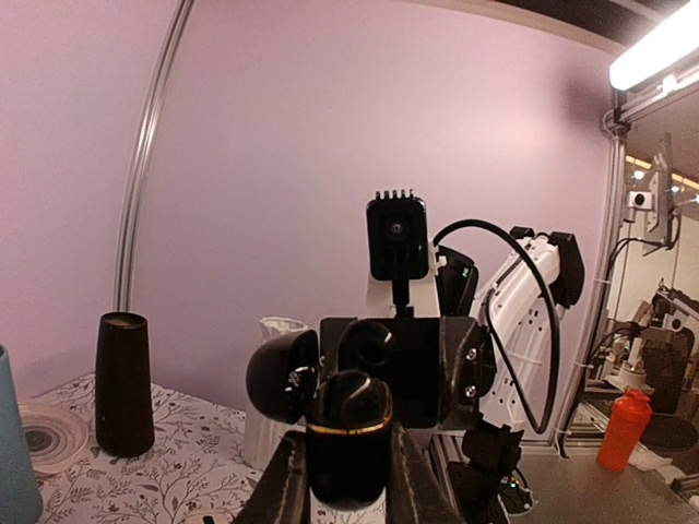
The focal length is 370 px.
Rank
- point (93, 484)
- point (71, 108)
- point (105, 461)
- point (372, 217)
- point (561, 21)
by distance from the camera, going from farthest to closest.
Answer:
point (561, 21) → point (71, 108) → point (105, 461) → point (93, 484) → point (372, 217)

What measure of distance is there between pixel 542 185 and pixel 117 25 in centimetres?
91.5

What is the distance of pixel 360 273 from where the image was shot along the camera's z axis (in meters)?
0.716

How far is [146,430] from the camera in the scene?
471 millimetres

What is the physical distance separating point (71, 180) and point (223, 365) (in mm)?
488

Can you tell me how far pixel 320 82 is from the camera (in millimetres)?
711

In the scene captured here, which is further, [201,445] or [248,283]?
[248,283]

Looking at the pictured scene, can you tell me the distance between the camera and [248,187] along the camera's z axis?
732 mm

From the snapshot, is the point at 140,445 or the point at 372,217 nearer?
the point at 372,217

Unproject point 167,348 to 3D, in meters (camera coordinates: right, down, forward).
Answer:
(-0.405, 0.208, 0.763)

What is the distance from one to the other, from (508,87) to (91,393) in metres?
1.048

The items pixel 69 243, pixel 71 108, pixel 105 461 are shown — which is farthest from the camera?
pixel 69 243

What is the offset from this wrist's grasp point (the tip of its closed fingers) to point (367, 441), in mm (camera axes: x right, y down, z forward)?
(5, -6, -9)

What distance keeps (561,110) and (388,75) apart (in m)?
0.381

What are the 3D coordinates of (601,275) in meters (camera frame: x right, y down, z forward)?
(0.533, 0.039, 0.655)

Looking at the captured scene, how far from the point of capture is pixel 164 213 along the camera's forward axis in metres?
0.752

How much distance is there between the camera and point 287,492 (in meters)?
0.064

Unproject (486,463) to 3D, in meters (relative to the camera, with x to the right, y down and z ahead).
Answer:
(0.201, 0.296, 0.453)

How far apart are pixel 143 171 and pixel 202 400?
51.7 cm

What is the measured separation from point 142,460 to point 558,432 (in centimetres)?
81.6

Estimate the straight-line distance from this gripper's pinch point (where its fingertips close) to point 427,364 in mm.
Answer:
124

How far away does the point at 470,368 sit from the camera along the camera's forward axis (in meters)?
0.189

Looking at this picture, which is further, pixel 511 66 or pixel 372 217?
pixel 511 66

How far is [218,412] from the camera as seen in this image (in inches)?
26.08

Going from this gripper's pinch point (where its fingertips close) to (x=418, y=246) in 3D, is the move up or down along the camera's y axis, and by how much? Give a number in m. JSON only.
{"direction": "up", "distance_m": 0.058}

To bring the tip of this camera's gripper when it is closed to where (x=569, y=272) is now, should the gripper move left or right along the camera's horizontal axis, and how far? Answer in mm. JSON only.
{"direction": "right", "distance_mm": 291}

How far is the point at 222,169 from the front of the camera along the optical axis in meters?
0.736
